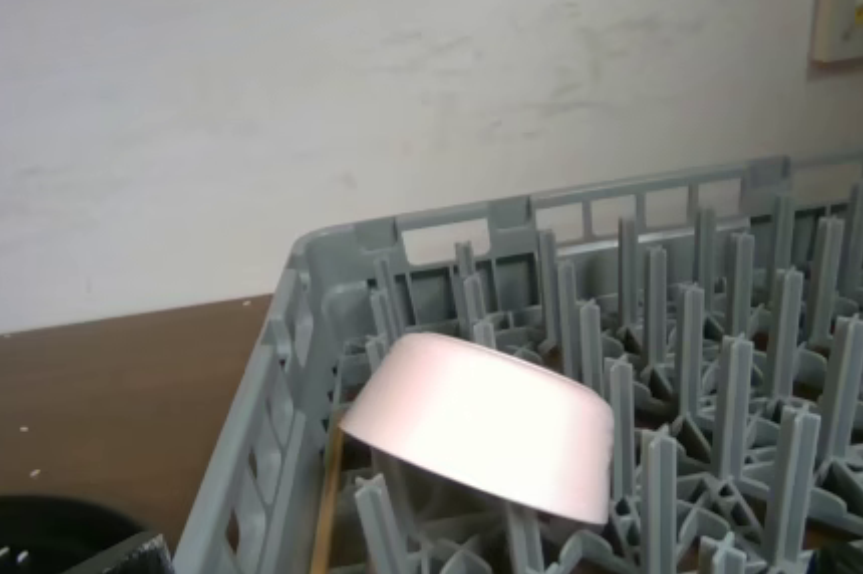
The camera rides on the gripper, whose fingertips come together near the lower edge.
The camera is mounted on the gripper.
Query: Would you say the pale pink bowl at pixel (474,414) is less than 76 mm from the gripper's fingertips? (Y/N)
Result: N.
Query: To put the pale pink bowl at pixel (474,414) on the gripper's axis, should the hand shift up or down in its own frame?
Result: Down.
